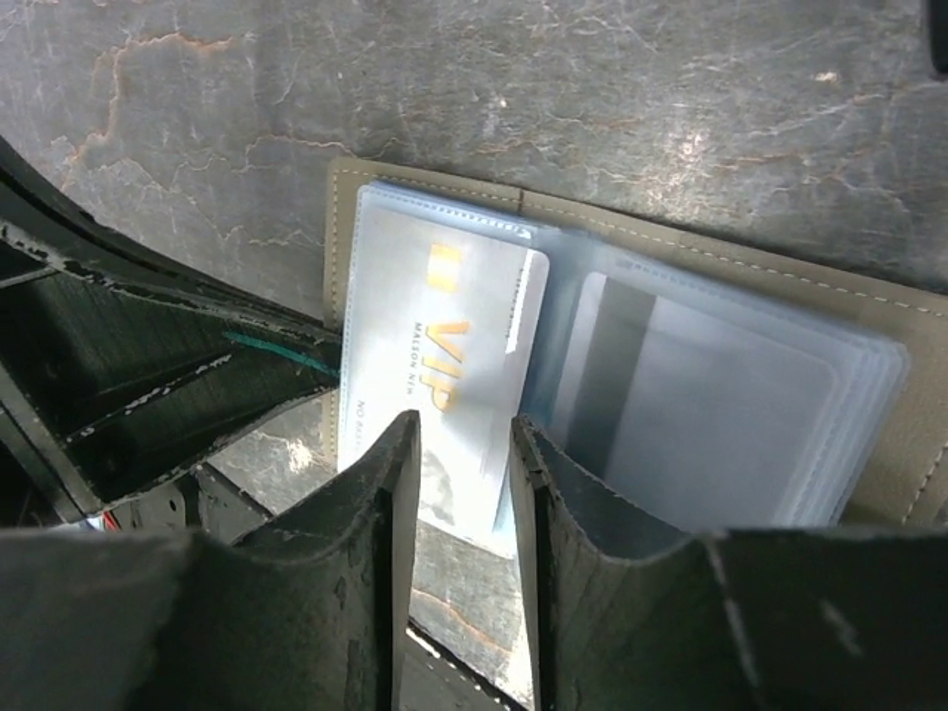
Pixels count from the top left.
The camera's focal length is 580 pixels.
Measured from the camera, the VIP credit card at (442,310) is 5.9 in away.
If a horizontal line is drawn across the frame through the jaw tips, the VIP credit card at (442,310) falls above it.
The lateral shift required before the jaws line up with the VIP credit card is 0.2 in left.
